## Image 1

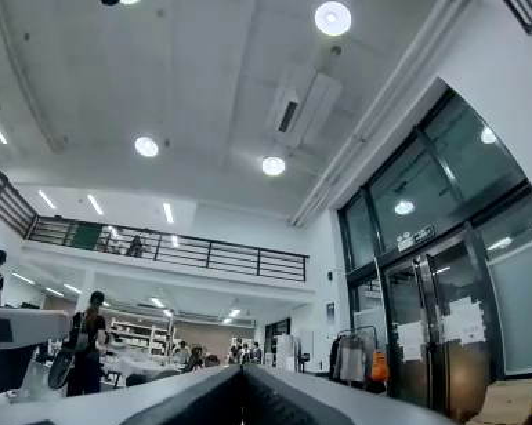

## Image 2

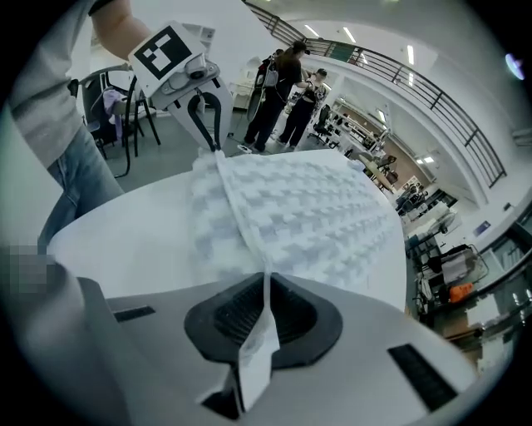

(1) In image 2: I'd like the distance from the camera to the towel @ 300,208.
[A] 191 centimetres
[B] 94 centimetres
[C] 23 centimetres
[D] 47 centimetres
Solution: C
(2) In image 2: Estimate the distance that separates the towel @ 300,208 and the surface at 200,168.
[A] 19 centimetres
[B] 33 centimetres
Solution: A
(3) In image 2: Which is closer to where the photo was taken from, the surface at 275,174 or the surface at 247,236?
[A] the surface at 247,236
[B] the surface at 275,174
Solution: A
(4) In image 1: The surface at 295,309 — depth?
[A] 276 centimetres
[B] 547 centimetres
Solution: B
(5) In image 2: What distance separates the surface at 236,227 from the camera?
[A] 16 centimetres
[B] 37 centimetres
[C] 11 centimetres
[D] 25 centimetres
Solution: A
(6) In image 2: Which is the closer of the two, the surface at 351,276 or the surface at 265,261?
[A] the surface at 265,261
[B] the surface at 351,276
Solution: A
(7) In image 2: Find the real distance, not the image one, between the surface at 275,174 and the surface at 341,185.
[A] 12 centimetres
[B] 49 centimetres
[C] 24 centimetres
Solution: C
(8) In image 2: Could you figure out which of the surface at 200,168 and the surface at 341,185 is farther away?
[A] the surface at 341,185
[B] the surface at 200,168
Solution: A
